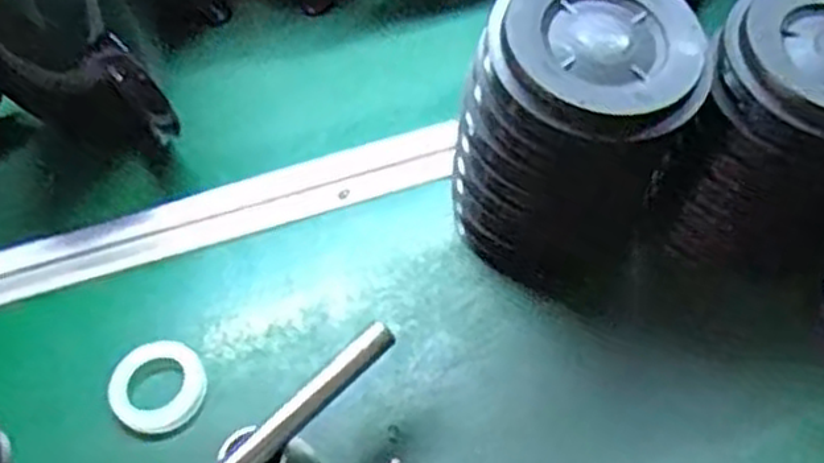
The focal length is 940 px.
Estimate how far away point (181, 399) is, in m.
0.581
